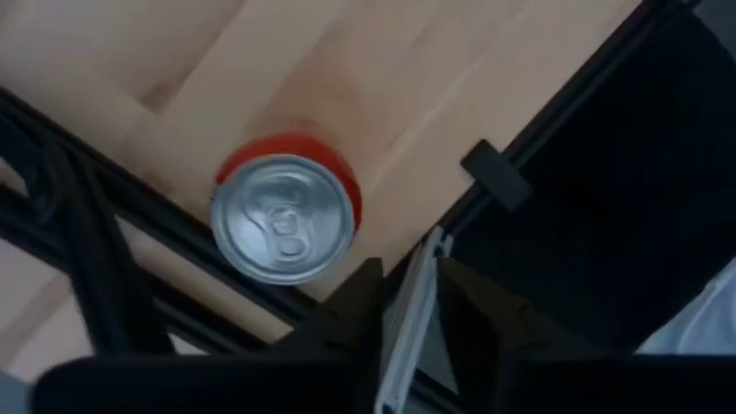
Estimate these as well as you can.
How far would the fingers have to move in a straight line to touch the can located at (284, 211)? 61 millimetres
